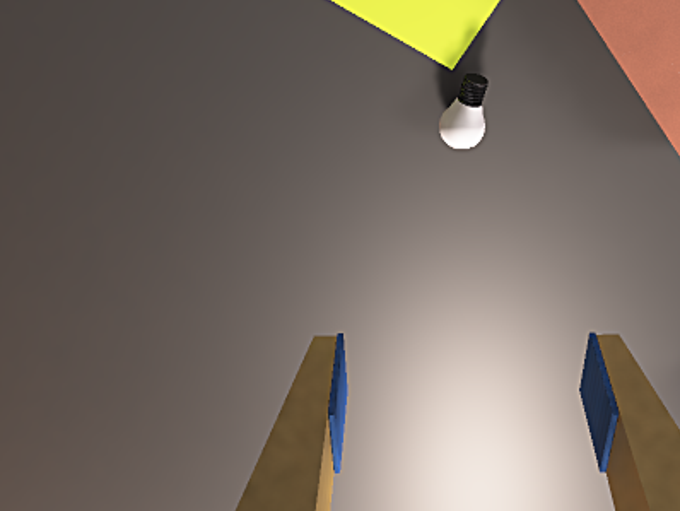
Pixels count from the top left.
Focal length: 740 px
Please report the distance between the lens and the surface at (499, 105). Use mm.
353 millimeters
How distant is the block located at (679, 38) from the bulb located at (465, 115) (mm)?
99 millimeters
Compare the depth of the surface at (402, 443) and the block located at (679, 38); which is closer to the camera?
the block located at (679, 38)
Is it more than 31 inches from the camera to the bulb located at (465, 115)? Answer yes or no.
no
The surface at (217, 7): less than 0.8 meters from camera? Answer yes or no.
yes
